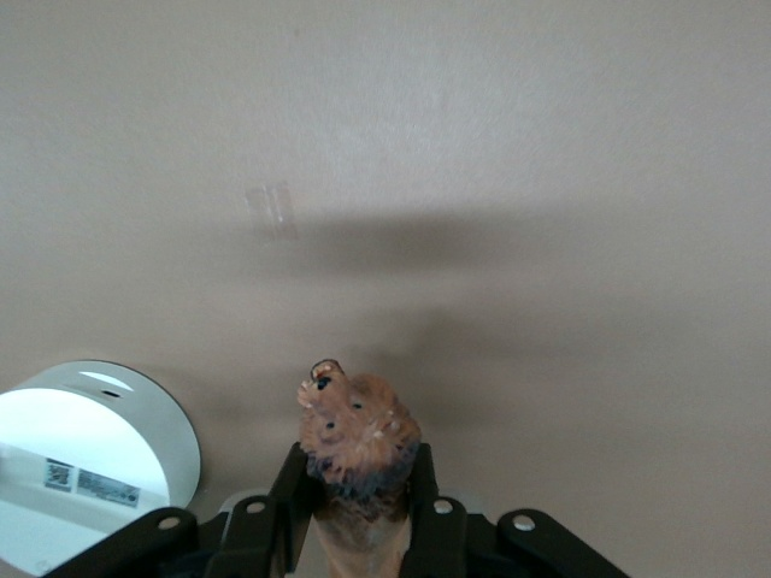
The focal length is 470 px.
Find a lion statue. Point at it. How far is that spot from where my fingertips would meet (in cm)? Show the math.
Where the fingertips would meet: at (360, 470), depth ≈ 16.4 cm
Lion statue: at (358, 437), depth ≈ 13.9 cm
Ahead = object depth - fingertip depth = 13.9 - 16.4 = -2.5 cm
Right of the fingertips ≈ 0.1 cm
Down from the fingertips ≈ -2.0 cm
Straight-line distance = √(ahead² + right² + down²) = √((-2.5)² + 0.1² + (-2.0)²) = 3.2 cm
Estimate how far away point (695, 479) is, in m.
0.263
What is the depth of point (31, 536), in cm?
25.4
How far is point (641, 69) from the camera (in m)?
0.214
